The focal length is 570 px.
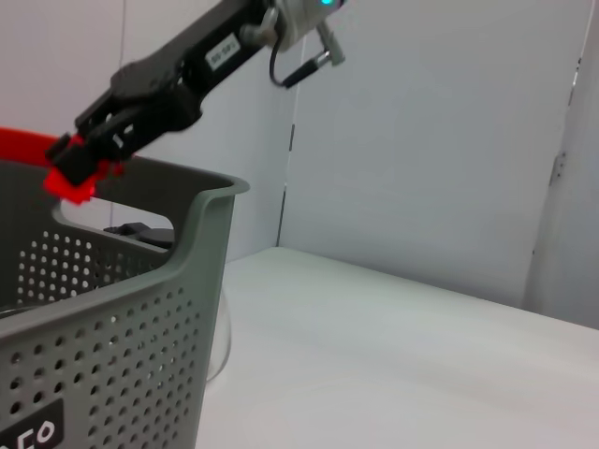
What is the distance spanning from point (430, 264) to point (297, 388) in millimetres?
442

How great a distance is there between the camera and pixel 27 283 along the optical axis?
1.476 ft

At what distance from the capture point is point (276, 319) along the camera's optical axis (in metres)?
0.644

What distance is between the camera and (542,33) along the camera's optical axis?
2.539ft

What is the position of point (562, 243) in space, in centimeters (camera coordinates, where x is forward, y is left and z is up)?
(80.6, -37.6, -2.2)

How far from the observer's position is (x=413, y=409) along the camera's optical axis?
1.615 ft

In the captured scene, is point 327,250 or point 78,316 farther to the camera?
point 327,250

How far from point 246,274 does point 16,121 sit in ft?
1.240

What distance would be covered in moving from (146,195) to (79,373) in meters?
0.177

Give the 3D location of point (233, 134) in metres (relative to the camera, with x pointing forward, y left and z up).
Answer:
(0.782, 0.082, 0.129)

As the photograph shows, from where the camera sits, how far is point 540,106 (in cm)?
78.9

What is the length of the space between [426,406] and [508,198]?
424mm

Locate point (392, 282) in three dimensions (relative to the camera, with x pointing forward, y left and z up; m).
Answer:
(0.847, -0.148, -0.081)

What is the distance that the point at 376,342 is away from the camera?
0.618 m

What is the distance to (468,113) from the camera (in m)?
0.824

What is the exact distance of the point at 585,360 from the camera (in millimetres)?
654

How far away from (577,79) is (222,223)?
2.109 ft

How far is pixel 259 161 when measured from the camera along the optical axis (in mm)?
860

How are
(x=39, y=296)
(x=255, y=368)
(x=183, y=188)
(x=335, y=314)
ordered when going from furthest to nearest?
(x=335, y=314), (x=255, y=368), (x=39, y=296), (x=183, y=188)

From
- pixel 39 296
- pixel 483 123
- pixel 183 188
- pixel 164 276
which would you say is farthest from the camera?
pixel 483 123

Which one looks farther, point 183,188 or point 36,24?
point 36,24

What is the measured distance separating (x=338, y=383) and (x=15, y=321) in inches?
14.08

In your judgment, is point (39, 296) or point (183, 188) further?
point (39, 296)
